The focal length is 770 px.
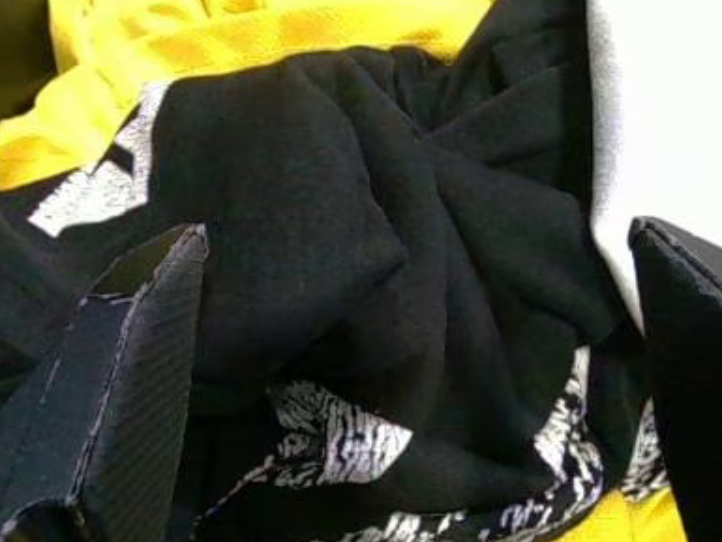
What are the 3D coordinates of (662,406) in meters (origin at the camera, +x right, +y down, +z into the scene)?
(0.038, 0.017, 0.098)

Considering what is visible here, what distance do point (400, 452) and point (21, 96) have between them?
0.210 meters

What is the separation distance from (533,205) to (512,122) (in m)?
0.020

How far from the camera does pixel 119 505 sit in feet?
0.242

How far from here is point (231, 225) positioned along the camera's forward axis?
146 millimetres

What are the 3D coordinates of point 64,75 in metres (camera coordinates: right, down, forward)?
(-0.101, -0.067, 0.260)

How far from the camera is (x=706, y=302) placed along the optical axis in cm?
8.8

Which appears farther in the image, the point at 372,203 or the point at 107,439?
the point at 372,203

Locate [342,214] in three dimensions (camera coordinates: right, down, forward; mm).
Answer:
(-3, -10, 137)

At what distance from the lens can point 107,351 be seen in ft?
0.260

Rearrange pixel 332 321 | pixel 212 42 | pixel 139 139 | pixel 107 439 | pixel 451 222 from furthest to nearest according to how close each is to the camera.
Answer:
pixel 212 42, pixel 139 139, pixel 451 222, pixel 332 321, pixel 107 439

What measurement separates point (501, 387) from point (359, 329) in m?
0.037

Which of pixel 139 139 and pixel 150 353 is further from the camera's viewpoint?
pixel 139 139

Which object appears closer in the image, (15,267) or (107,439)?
(107,439)

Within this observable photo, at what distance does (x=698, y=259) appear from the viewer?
0.094 meters

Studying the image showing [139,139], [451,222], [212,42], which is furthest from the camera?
[212,42]

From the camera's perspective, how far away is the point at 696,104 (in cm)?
15.3

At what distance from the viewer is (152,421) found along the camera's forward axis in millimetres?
85

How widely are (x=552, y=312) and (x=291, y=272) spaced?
0.195 ft

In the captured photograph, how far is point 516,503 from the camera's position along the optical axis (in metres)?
0.163

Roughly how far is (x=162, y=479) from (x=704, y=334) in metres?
0.063

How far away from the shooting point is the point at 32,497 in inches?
2.61

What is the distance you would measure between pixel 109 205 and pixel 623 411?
0.128 metres
